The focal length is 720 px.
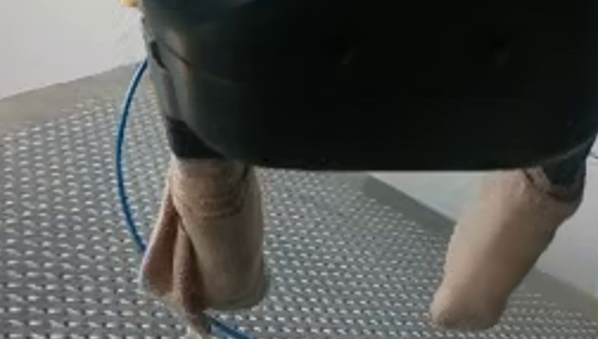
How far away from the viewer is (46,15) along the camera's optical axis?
1725mm

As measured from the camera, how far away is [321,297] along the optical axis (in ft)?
2.295

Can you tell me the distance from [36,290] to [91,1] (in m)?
1.200

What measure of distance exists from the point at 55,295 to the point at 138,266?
0.279ft

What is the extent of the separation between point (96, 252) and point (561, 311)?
0.531m

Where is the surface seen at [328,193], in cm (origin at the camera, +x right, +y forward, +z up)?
(3.7, 88.9, -2.9)

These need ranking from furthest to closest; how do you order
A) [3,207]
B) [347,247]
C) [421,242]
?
[421,242] > [347,247] > [3,207]

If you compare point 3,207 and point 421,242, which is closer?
point 3,207

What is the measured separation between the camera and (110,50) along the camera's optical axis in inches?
66.33

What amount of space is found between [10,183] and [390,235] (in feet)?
1.370

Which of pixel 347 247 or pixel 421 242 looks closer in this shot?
pixel 347 247

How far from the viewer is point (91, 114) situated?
855 mm

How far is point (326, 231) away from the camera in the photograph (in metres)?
0.808

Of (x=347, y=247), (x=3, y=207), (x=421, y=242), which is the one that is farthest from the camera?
(x=421, y=242)

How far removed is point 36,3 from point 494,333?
4.542ft

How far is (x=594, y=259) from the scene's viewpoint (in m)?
1.308

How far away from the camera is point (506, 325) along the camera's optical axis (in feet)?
2.505

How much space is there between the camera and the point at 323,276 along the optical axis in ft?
2.404

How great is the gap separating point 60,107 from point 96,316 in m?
0.346

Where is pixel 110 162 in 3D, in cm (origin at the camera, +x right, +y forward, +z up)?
(-20.1, 78.1, 0.7)

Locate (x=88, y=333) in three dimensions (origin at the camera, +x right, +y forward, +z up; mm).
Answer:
(-164, 558, -128)

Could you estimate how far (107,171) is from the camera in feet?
2.508

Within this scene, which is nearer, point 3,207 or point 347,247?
point 3,207
